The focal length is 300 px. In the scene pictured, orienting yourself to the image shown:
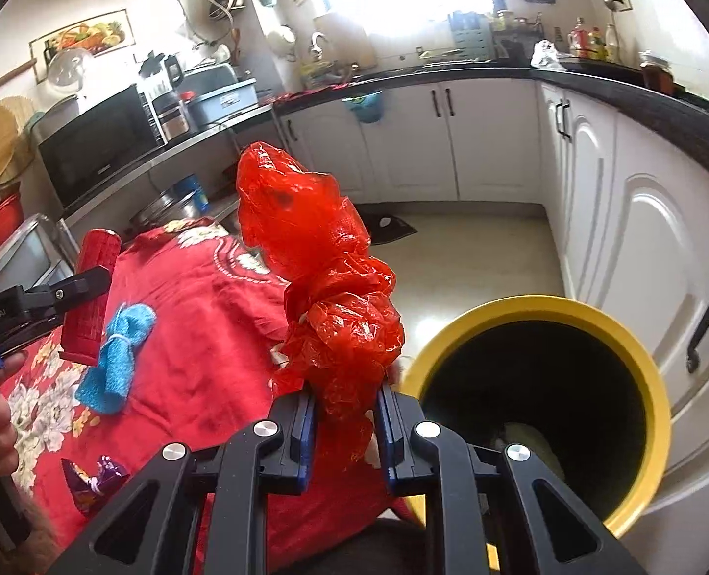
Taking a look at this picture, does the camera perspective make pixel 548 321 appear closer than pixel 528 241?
Yes

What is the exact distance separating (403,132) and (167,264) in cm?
115.6

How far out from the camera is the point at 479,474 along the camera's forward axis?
0.06 m

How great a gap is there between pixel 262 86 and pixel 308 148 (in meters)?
0.61

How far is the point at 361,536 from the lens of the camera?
18.2cm

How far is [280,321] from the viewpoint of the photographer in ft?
0.89

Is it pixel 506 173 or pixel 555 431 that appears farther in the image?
pixel 506 173

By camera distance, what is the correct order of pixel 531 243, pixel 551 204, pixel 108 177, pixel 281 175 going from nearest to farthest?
1. pixel 281 175
2. pixel 108 177
3. pixel 551 204
4. pixel 531 243

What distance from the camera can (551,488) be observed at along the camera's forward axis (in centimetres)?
4.8

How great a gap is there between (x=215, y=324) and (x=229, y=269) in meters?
0.12

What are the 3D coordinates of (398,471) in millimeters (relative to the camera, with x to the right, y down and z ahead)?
(11, 46, 65)

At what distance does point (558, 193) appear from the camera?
83.5cm

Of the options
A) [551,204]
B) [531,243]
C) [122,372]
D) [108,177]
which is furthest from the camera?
[531,243]

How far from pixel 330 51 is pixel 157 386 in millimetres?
1873

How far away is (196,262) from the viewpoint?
1.417 feet

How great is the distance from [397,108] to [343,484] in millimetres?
1364

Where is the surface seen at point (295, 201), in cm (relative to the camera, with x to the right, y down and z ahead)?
(-2.4, -3.5, 11.7)

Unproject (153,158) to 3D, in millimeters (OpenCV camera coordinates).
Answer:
(-715, -471, 827)

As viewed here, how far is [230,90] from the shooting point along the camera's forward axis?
1.13 m

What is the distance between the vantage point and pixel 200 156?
1389mm

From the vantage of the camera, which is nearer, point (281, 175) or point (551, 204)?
point (281, 175)

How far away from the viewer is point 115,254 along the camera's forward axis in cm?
15.3

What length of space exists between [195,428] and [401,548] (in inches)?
7.66
